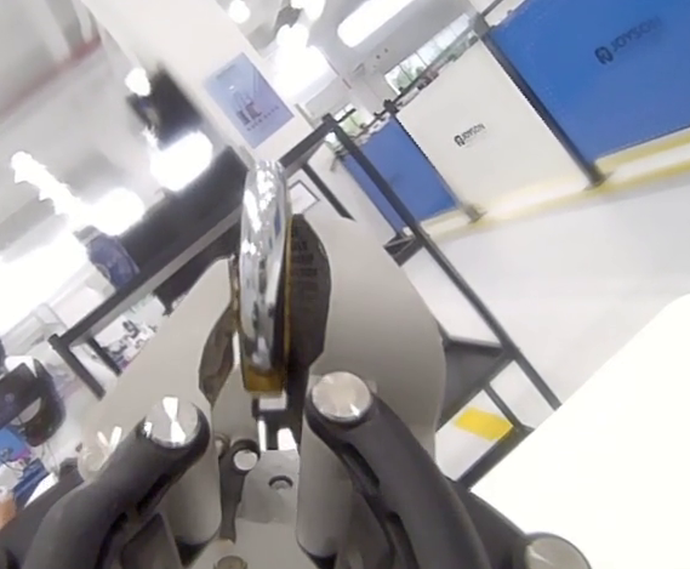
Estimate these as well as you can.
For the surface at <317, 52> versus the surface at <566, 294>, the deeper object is the surface at <317, 52>.
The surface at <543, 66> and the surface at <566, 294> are 1.28 m apart.
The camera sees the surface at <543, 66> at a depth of 3.13 m.
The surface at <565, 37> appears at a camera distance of 2.90 m.
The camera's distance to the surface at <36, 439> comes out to 2.41 m.
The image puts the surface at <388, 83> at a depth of 6.15 m.
